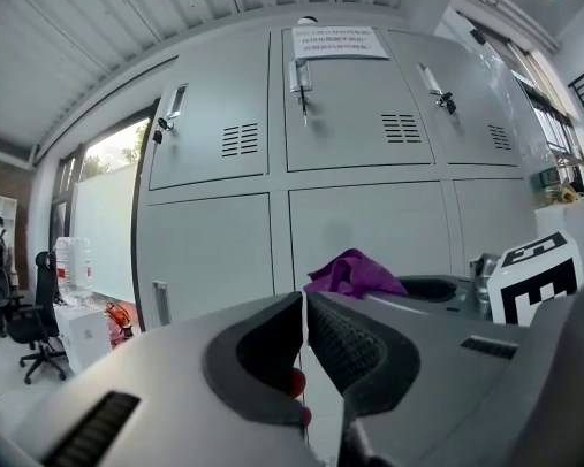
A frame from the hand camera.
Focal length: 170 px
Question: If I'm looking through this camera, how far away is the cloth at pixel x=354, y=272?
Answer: The camera sees the cloth at pixel x=354, y=272 at a depth of 179 millimetres.

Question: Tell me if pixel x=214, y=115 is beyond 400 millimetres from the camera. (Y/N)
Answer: N

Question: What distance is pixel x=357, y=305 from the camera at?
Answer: Relative to the camera, pixel x=357, y=305 sits at a depth of 92 millimetres.

